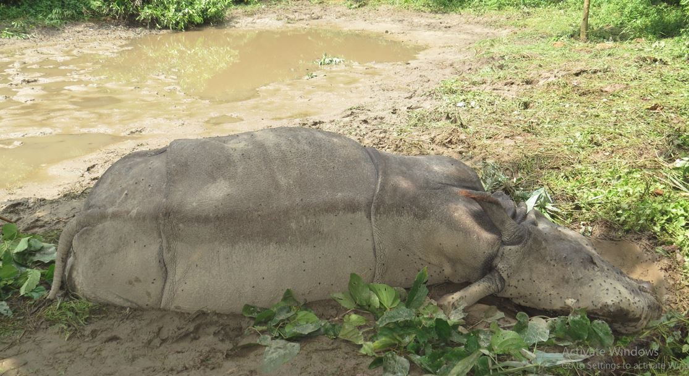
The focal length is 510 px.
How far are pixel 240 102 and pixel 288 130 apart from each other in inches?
168

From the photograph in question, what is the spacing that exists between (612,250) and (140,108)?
608 cm

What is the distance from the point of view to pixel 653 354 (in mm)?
2932

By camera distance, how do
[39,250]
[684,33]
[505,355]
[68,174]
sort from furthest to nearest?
[684,33] > [68,174] > [39,250] > [505,355]

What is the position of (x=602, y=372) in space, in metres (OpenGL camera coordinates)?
(1.39, -1.00, -2.78)

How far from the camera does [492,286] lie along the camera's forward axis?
10.6 ft

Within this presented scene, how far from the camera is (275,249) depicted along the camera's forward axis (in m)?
3.04

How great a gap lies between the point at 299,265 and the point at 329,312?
0.37 m

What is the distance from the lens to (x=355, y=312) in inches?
125

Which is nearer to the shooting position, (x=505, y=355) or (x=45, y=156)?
(x=505, y=355)

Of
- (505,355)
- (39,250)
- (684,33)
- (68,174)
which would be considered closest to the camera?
(505,355)

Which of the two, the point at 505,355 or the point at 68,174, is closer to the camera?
the point at 505,355

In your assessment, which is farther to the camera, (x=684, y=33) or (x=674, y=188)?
(x=684, y=33)

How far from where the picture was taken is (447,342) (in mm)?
2877

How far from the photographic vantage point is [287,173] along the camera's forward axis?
122 inches

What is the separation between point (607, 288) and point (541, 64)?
19.1 feet

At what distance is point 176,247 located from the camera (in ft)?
9.78

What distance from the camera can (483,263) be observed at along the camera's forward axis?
3.27 metres

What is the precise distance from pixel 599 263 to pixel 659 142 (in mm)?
2406

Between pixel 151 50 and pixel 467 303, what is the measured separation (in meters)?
10.1

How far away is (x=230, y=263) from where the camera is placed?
119 inches

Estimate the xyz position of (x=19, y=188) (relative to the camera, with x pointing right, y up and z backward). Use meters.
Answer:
(-3.07, 0.00, -4.87)

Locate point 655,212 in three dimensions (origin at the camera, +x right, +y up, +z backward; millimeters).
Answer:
(2367, -188, -3912)
